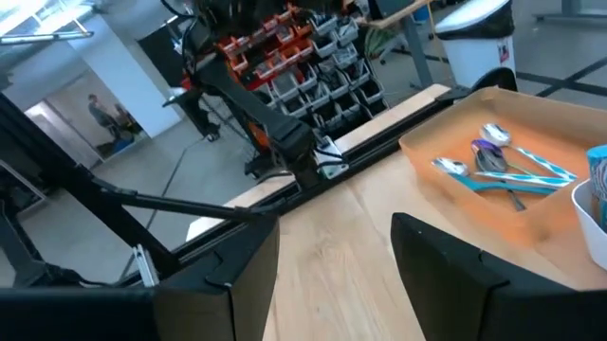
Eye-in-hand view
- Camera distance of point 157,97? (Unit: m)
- Approximately 5.023 m.
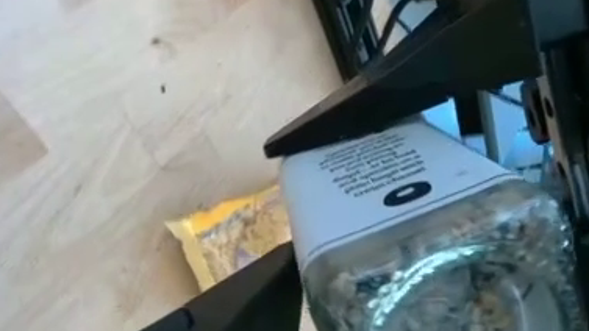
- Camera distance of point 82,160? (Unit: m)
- Approximately 0.268 m.
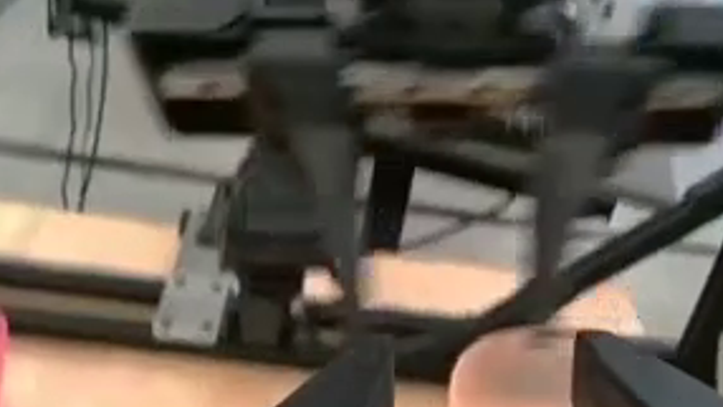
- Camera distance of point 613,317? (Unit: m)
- Approximately 0.780 m.
